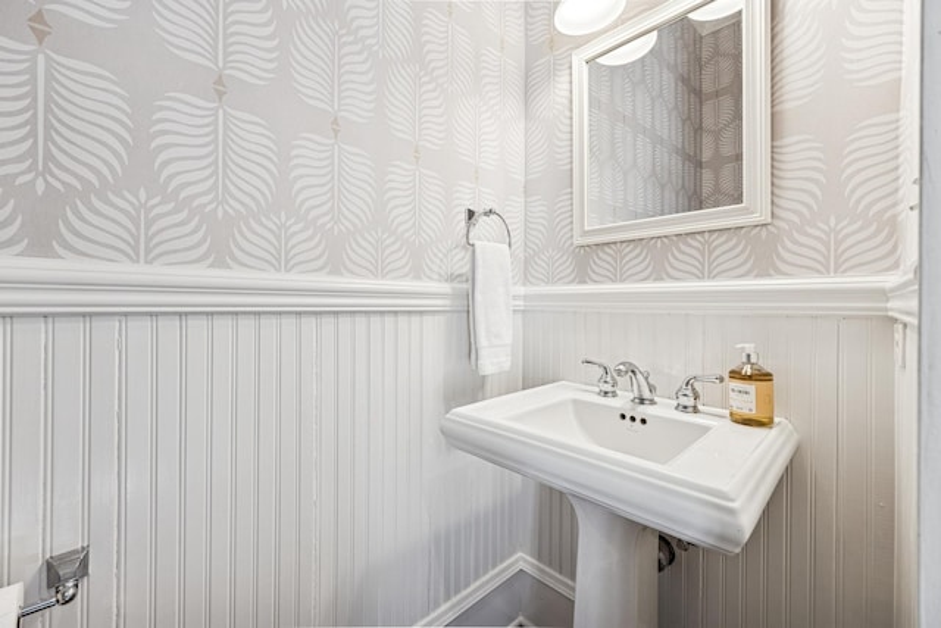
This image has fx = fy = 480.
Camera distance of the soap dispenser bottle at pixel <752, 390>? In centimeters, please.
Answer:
100.1 cm.
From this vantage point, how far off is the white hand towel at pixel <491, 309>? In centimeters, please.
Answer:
135.1 cm.
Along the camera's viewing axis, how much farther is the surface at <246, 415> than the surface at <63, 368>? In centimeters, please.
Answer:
18.3 cm.
